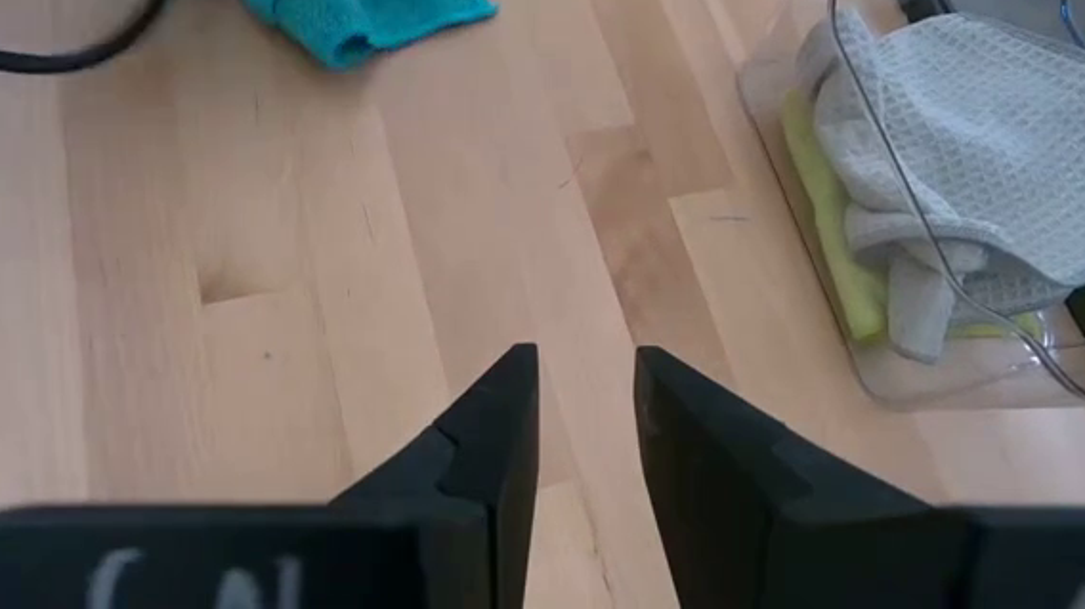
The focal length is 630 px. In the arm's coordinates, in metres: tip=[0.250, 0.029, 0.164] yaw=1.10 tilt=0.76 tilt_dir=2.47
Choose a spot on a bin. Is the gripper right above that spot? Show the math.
Bin: at (900, 373)
Spot straight below the gripper: (489, 459)
Error right in the picture ≈ 0.217 m
Error up in the picture ≈ 0.046 m
Picture right, in the arm's axes = (cos(yaw), sin(yaw)) = (cos(1.10), sin(1.10)) = (0.454, 0.891)
Picture up, in the arm's axes = (-sin(yaw), cos(yaw)) = (-0.891, 0.454)
Move = error right * picture right + error up * picture up = 0.217 * (0.454, 0.891) + 0.046 * (-0.891, 0.454) = (0.058, 0.214) m
New position = tip + move = (0.250, 0.029) + (0.058, 0.214) = (0.308, 0.243) m
Length of the move = sqrt(0.058^2 + 0.214^2) = 0.222 m
Lined up (within 0.02 m)? 0.222 >= 0.02, so no
